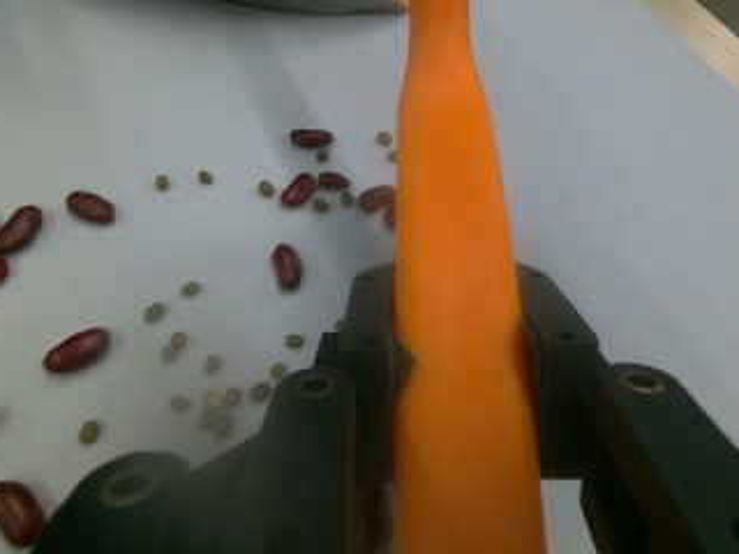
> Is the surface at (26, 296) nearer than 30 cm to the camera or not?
Yes.
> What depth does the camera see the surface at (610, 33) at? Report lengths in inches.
10.8 in.
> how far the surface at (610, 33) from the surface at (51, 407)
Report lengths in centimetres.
31.1 cm.
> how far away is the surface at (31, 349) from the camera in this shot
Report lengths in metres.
0.137 m.
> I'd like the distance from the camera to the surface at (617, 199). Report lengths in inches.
8.0 in.
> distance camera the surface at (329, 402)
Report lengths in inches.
2.6 in.
